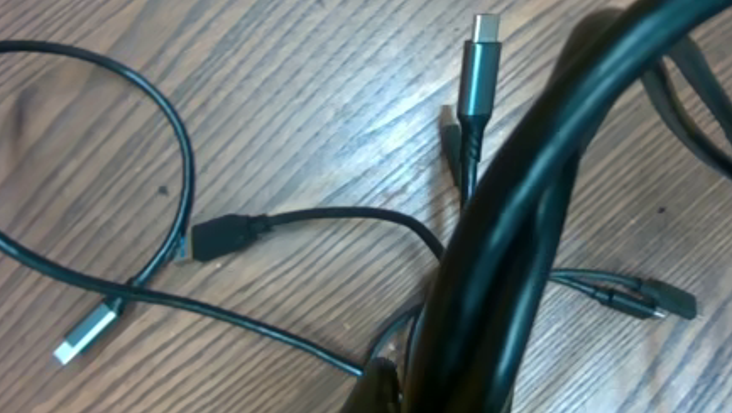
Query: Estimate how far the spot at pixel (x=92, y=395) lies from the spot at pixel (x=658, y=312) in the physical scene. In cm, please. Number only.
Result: 26.1
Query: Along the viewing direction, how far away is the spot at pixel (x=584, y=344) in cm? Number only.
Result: 24.9
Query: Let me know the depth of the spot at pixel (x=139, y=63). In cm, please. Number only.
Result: 27.1
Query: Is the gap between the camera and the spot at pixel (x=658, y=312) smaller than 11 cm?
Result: no
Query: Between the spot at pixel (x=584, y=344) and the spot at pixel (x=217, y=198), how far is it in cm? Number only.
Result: 18.4
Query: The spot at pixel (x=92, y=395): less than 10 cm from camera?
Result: no
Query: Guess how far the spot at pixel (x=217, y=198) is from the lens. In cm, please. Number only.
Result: 26.4
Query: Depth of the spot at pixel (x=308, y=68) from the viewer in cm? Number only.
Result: 26.6
